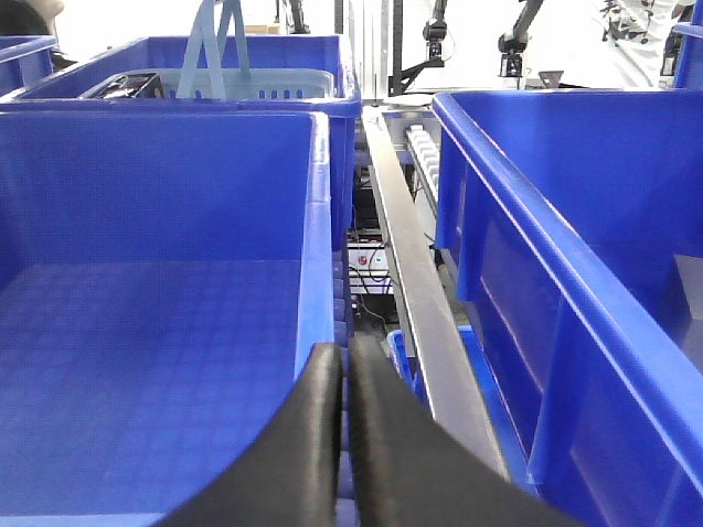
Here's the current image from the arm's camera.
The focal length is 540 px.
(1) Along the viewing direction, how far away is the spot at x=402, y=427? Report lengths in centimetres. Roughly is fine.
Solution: It's 8 cm away.
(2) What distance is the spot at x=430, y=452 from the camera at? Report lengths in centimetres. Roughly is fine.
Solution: Its depth is about 8 cm.
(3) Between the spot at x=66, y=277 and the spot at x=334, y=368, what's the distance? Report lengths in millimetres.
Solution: Approximately 511 mm.
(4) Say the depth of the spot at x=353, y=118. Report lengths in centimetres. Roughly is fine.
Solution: Around 52 cm.
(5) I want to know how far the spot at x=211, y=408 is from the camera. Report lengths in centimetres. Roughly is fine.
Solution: I'd say 38 cm.
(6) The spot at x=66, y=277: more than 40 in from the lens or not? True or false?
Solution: false
